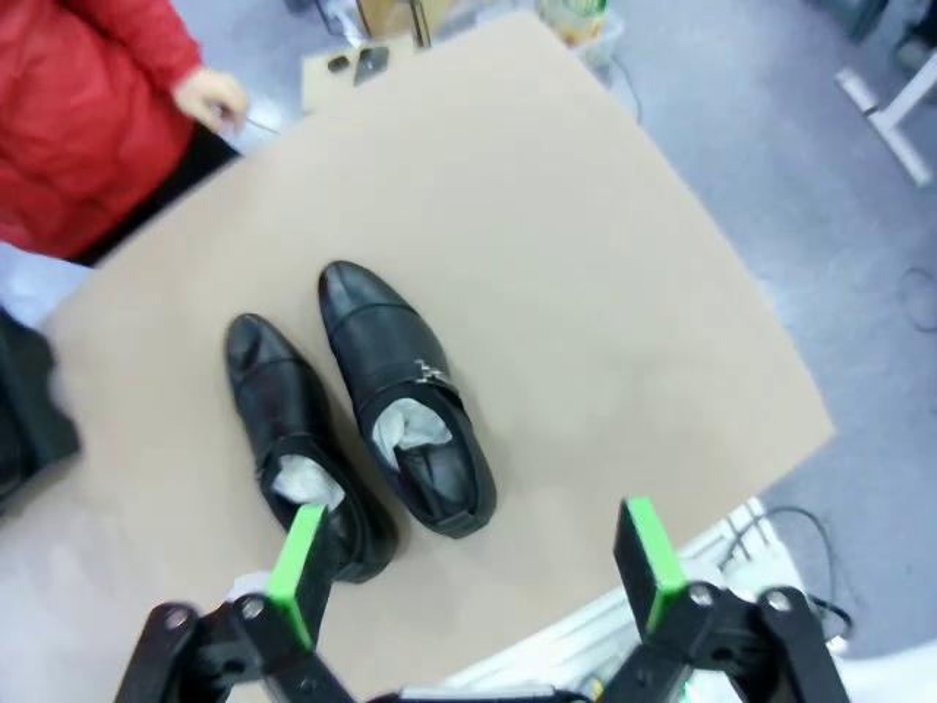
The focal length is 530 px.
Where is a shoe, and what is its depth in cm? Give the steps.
Location: (415, 425)
Edges: (356, 416), (450, 379)
Size in the image = sqrt((450 - 356)^2 + (416 - 379)^2) = 101 px
True size ≈ 7.8 cm
Depth = focal length * true size / size in the image = 530 * 7.8 / 101 = 40.9 cm
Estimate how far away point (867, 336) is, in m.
1.292
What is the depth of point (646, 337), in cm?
47.8
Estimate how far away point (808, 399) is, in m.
0.454
